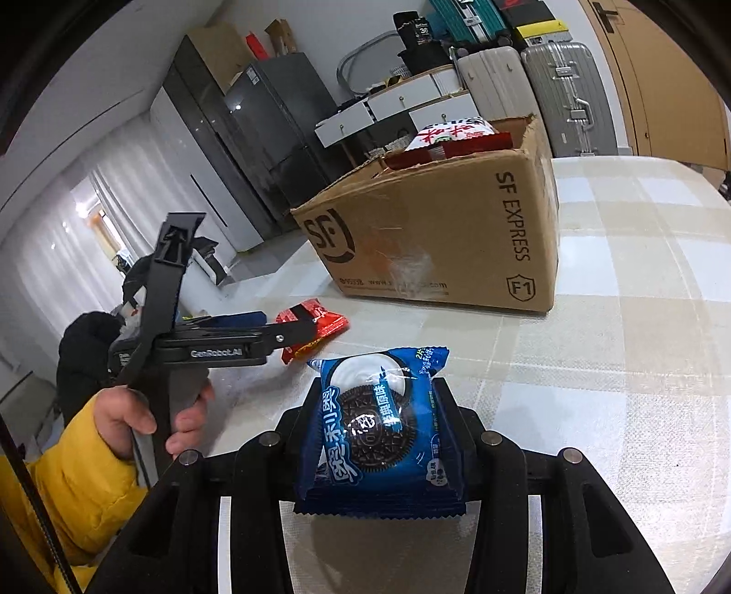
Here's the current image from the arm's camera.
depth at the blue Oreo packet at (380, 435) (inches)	3.6
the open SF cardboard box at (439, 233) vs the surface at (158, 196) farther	surface at (158, 196)
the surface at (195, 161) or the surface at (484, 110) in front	surface at (484, 110)
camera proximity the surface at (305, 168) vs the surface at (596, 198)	surface at (596, 198)
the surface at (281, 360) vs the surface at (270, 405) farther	surface at (281, 360)
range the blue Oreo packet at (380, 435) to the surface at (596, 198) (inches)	12.3
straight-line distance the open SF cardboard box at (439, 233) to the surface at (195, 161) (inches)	119.3
